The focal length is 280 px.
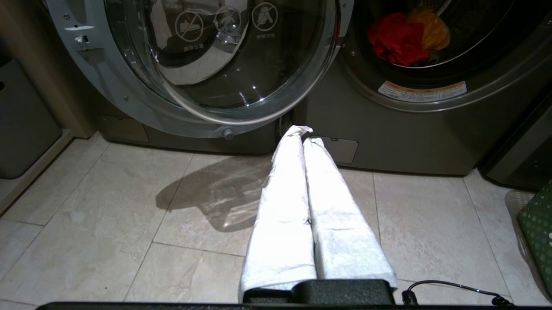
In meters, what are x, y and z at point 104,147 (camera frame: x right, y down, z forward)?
(-0.677, -0.041, 1.114)

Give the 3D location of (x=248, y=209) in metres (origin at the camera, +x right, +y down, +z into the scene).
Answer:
(-0.091, 0.170, 0.940)

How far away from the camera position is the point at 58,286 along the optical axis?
2.513 ft

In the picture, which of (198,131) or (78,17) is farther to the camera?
(198,131)

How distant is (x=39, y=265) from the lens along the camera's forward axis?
0.804 metres

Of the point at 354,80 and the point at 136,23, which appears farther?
the point at 354,80

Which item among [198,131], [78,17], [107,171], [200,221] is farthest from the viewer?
[107,171]

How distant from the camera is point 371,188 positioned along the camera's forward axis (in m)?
1.000

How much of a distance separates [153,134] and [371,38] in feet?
2.648

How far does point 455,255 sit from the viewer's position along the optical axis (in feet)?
2.747

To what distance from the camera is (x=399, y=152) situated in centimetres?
95.8

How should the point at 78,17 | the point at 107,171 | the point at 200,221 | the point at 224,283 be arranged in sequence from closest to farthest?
the point at 78,17
the point at 224,283
the point at 200,221
the point at 107,171

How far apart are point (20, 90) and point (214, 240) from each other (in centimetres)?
77.7

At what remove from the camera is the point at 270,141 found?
40.68 inches

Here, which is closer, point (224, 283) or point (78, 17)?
point (78, 17)

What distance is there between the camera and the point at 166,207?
93.9 cm

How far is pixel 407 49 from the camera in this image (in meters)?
0.848

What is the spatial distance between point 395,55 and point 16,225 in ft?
4.188

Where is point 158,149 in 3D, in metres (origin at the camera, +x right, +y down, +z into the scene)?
(-0.461, -0.032, 1.115)

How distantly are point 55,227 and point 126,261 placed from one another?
0.275m

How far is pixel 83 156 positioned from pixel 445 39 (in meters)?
1.323

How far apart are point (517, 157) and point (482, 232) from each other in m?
0.276

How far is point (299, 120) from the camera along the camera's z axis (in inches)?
36.27
